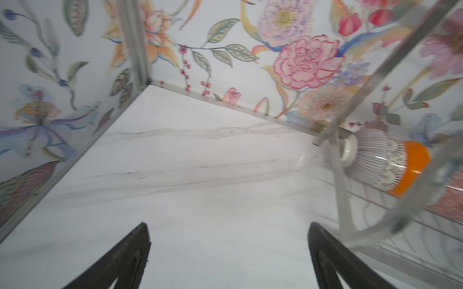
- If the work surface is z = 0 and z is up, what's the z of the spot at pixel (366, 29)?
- 24.4 centimetres
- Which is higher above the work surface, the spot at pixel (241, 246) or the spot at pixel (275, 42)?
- the spot at pixel (275, 42)
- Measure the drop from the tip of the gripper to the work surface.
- 20.7 centimetres
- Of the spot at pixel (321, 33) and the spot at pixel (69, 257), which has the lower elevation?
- the spot at pixel (69, 257)
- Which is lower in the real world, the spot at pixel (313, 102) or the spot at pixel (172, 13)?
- the spot at pixel (313, 102)
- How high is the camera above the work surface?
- 31.0 centimetres
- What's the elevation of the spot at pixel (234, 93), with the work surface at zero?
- 1.7 centimetres
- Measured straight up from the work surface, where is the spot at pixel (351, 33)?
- 23.1 centimetres
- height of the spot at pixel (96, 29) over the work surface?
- 13.6 centimetres
